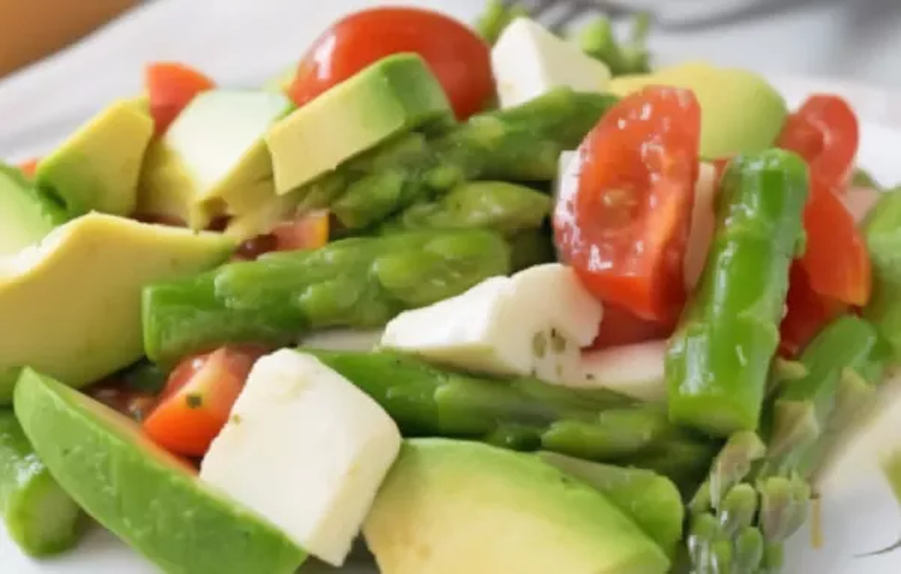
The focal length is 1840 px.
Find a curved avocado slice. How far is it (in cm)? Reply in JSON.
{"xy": [721, 105], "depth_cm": 29.8}
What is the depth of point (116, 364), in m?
0.258
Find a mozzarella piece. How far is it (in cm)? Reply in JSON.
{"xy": [506, 326], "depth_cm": 23.9}
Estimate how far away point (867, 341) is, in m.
0.253
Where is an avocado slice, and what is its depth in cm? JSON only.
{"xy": [355, 119], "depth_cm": 25.7}
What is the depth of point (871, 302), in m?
0.266
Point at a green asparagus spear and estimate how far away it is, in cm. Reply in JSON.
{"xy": [505, 409], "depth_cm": 23.6}
